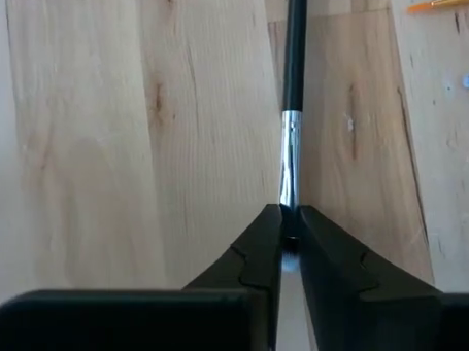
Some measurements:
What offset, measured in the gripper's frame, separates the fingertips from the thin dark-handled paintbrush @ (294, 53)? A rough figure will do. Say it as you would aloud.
left zero centimetres, up five centimetres, forward one centimetre
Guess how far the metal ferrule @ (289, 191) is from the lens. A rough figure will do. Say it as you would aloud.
ten centimetres
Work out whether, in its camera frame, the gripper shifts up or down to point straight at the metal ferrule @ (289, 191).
up
